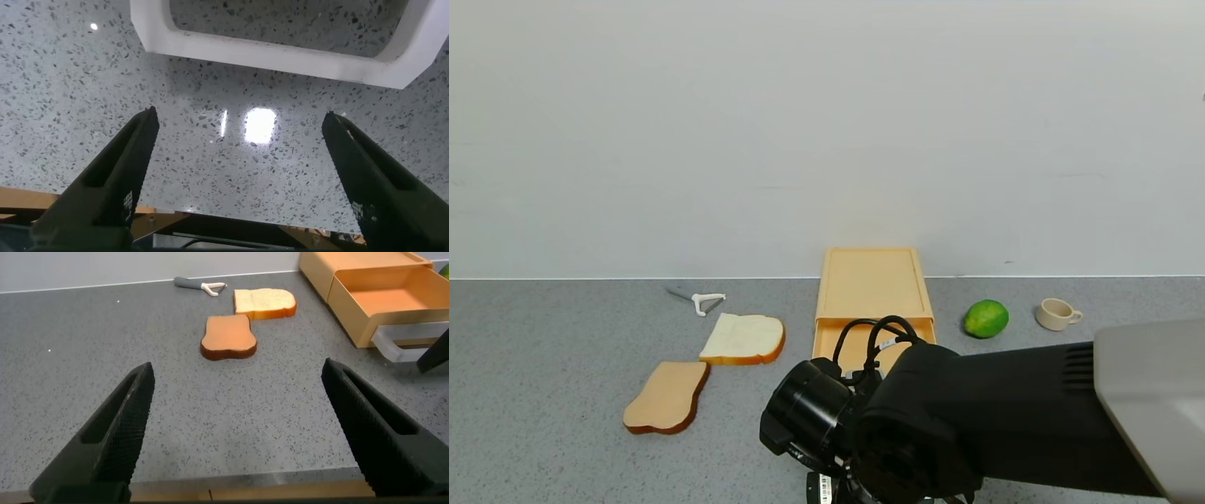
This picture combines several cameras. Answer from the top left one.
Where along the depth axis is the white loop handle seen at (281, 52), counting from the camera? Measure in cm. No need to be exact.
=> 11 cm
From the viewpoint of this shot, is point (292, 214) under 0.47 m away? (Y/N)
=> Y
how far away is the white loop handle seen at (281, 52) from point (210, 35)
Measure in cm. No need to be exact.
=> 4 cm
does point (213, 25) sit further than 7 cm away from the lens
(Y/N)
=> Y
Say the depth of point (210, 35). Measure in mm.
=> 116 mm
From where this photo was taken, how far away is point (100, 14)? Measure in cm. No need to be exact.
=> 14 cm
